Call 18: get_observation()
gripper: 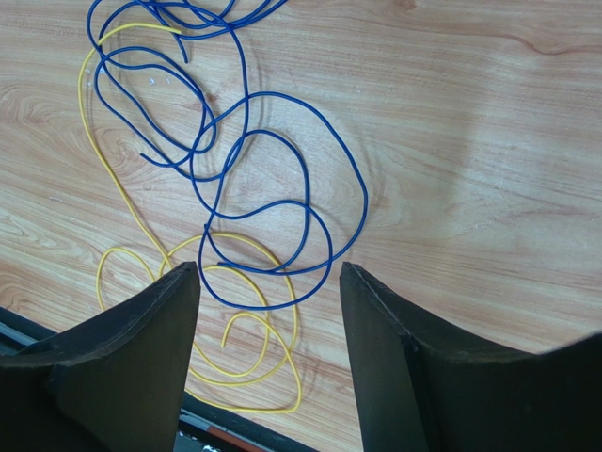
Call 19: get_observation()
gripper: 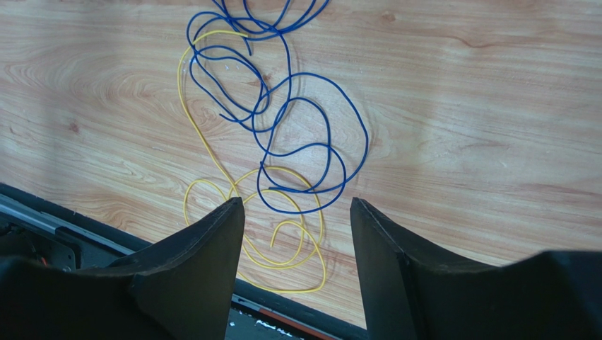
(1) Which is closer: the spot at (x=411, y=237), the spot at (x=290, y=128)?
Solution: The spot at (x=411, y=237)
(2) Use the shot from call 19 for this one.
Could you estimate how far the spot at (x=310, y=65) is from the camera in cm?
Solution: Around 24.4 centimeters
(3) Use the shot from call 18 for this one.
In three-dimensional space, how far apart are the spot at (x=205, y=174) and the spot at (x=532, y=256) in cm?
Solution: Around 17.3 centimeters
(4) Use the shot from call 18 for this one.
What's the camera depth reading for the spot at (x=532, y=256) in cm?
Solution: Around 19.3 centimeters
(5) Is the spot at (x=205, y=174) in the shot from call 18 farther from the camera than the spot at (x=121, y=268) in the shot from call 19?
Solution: Yes
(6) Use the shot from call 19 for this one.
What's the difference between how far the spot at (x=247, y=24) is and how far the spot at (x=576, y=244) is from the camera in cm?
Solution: Around 5.1 centimeters
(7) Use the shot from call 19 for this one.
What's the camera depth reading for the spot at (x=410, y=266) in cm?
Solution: Around 6.7 centimeters
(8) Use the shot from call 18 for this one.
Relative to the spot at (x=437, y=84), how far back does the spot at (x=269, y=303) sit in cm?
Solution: Around 6.1 centimeters
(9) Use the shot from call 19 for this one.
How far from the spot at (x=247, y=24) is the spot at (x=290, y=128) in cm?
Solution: Around 9.4 centimeters
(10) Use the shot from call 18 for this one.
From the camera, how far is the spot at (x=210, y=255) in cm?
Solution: Around 25.0 centimeters
